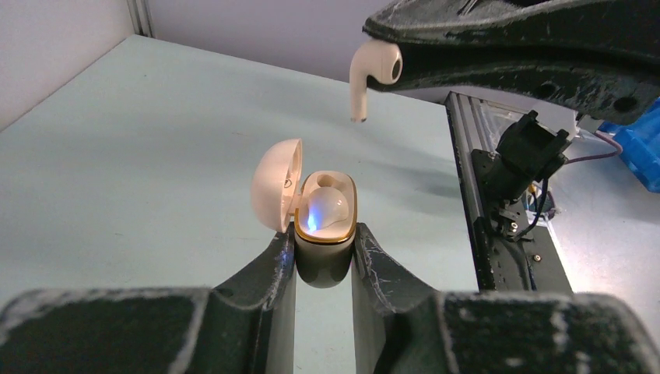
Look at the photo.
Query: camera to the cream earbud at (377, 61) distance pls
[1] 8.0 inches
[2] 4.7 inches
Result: [2]
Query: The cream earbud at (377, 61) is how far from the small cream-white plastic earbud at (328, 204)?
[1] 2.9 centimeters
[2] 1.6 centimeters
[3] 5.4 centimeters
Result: [3]
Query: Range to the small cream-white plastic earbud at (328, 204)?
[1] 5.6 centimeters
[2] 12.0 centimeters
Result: [2]
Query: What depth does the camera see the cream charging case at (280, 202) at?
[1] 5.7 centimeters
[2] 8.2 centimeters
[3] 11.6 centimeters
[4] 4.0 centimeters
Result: [3]
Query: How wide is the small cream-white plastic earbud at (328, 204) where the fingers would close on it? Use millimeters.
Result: 14 millimeters
